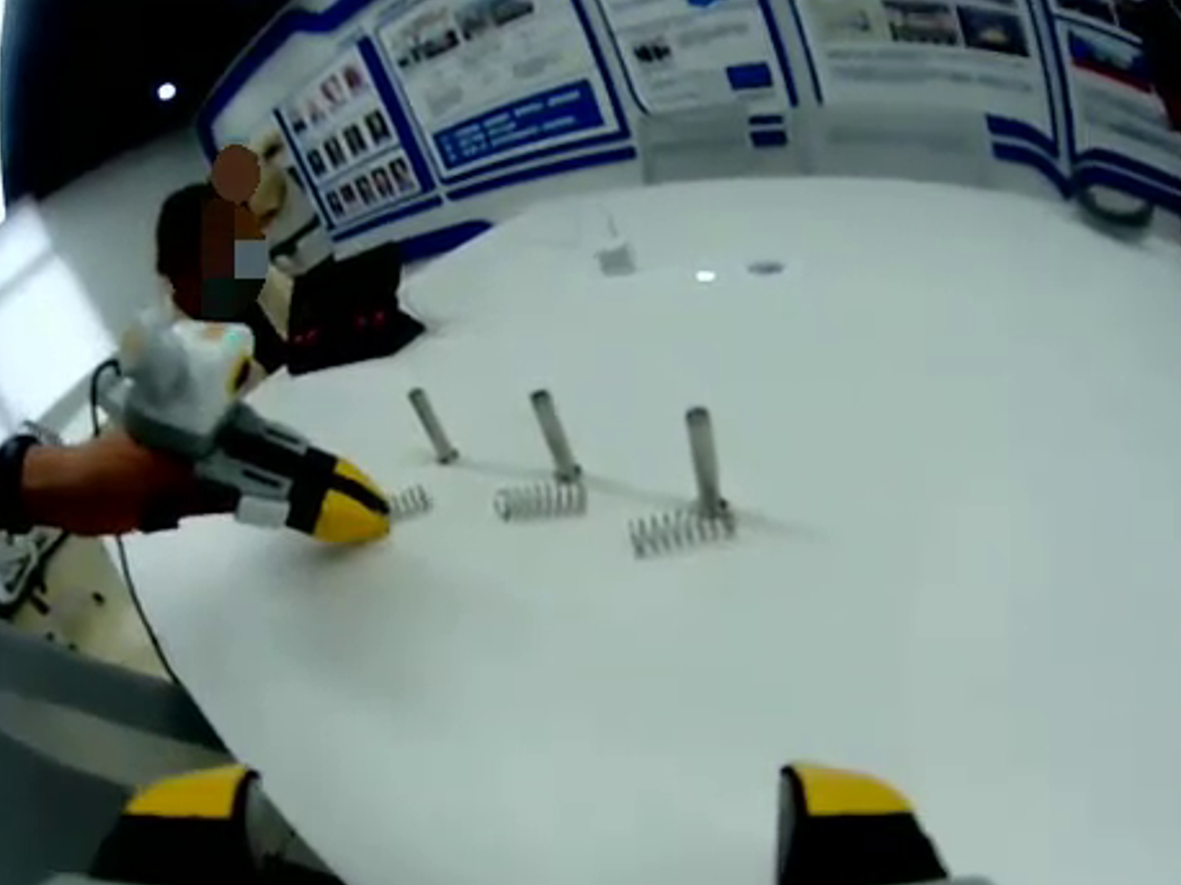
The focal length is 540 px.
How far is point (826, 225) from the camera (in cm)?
53.6
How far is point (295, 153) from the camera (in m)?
2.84
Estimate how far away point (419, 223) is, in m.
2.85
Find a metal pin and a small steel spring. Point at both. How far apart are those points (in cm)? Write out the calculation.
Metal pin: at (419, 396), depth: about 35.1 cm
Small steel spring: at (550, 499), depth: about 30.6 cm
Difference in the image plane: about 11.1 cm
Depth difference = 35.1 - 30.6 = 4.5 cm
Total distance = sqrt(difference in the image plane^2 + depth difference^2) = sqrt(11.1^2 + 4.5^2) = 12.0 cm
